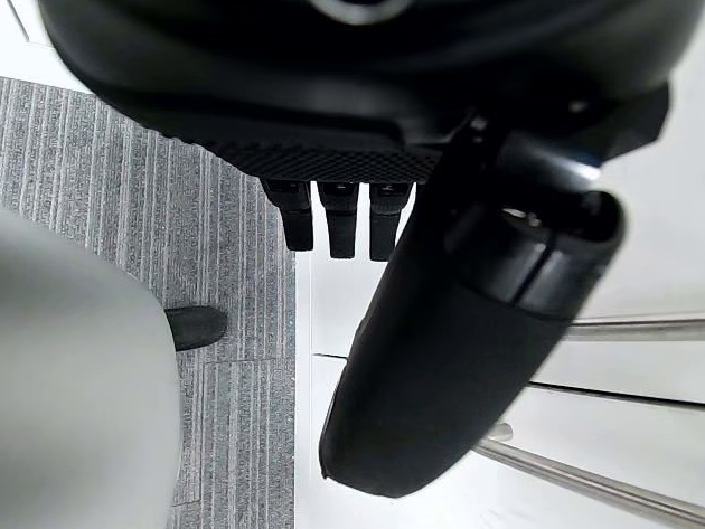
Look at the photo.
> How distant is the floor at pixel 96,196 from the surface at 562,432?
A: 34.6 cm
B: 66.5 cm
B
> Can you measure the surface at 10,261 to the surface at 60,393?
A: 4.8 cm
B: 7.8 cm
B
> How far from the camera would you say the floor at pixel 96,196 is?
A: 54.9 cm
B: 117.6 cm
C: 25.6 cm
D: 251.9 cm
A
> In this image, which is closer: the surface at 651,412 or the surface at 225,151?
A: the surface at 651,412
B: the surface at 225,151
B
